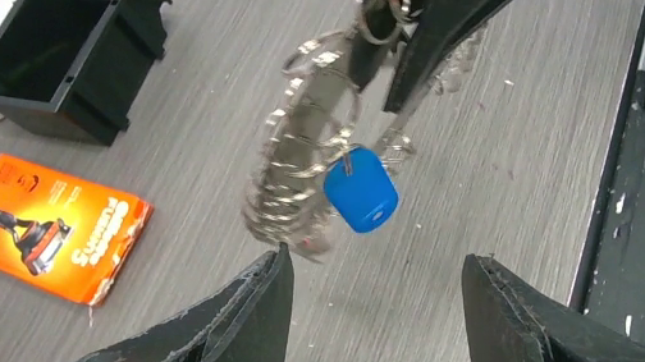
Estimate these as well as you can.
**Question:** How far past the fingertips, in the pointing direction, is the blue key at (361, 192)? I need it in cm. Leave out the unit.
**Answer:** 3.4

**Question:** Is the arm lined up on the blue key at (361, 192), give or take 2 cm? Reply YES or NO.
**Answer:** YES.

